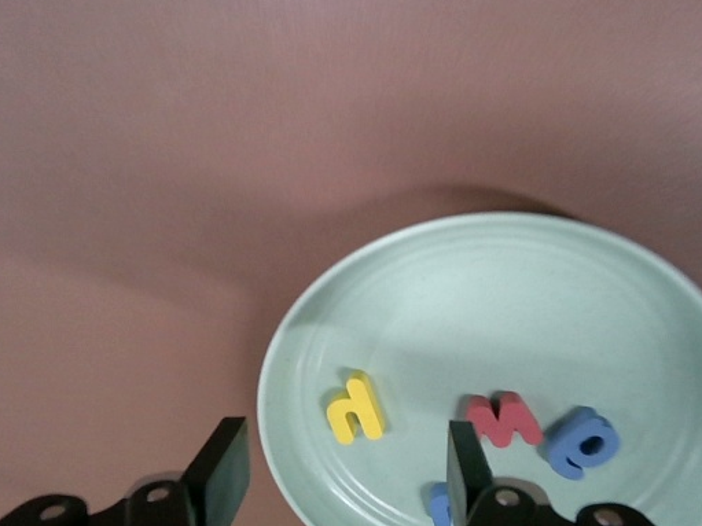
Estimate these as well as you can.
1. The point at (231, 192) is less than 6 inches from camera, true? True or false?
false
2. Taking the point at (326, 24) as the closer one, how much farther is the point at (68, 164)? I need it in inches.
approx. 1.6 inches
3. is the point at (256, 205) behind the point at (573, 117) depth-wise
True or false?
true
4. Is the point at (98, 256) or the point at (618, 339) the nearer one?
the point at (618, 339)
